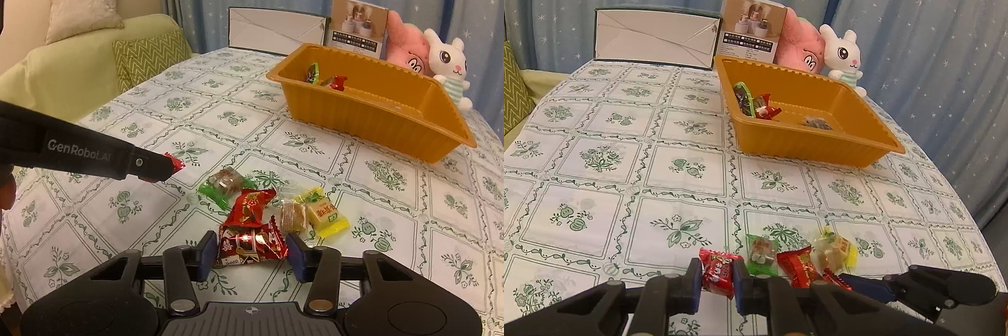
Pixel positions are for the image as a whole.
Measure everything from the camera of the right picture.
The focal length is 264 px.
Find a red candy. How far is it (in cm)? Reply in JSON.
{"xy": [718, 272], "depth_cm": 13.9}
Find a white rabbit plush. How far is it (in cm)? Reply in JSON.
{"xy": [846, 55], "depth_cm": 49.2}
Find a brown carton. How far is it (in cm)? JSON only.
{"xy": [754, 24], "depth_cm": 47.1}
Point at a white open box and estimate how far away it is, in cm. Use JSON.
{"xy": [655, 38], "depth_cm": 46.8}
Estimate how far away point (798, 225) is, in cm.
25.9
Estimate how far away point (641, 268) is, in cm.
19.5
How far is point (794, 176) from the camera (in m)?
0.31
